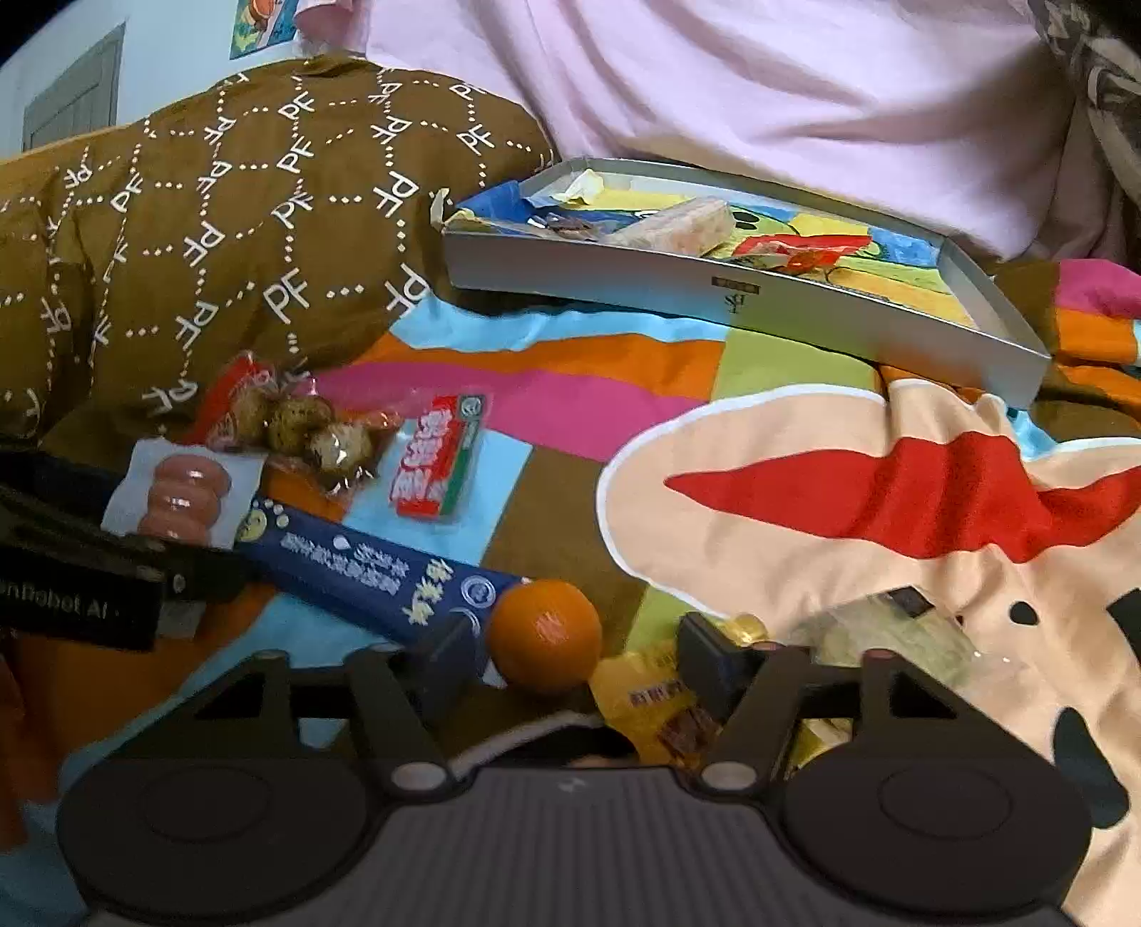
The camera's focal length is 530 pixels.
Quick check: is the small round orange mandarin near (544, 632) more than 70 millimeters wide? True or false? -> False.
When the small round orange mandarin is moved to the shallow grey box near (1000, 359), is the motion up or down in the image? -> up
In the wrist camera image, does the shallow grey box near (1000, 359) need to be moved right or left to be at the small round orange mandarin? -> left
